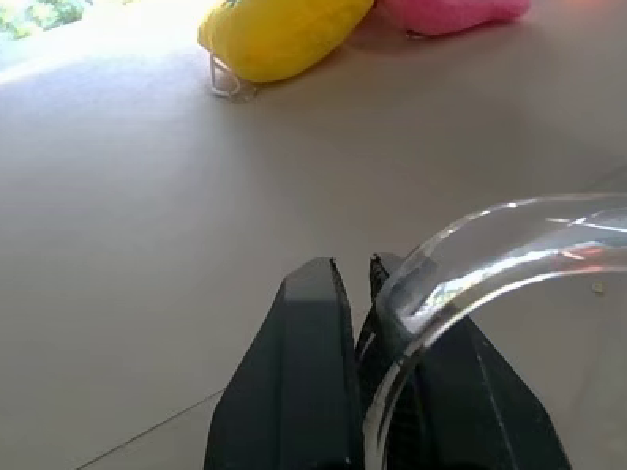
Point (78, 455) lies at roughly 0.177 m from the camera.
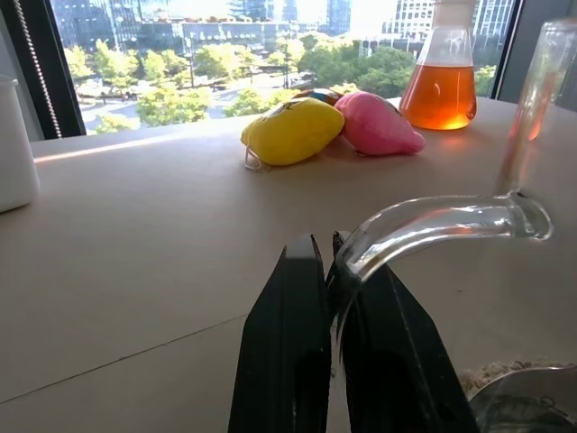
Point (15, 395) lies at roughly 0.134 m from the camera.
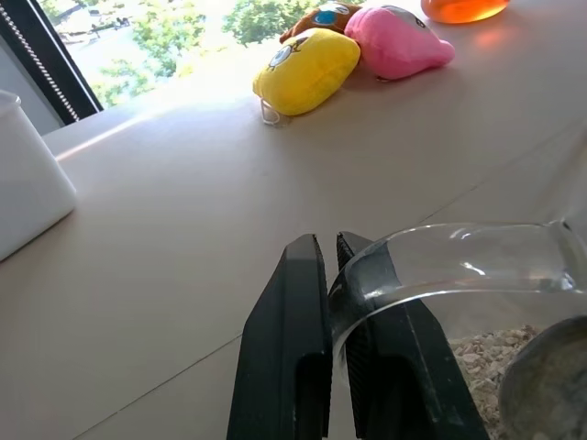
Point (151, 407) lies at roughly 0.167 m from the camera.
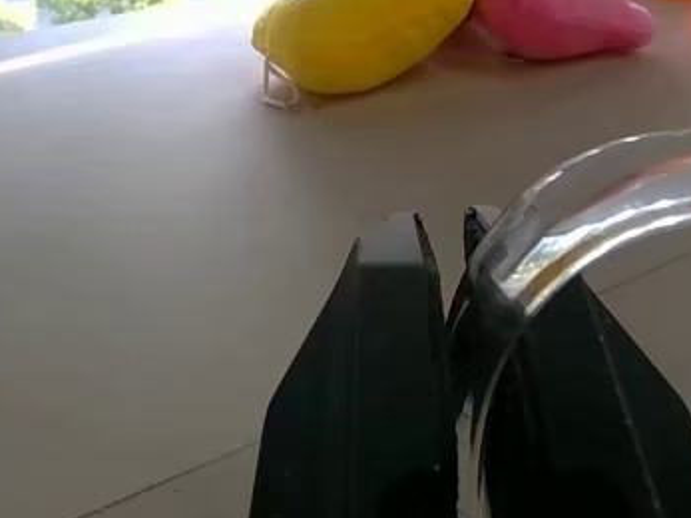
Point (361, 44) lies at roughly 0.335 m from the camera.
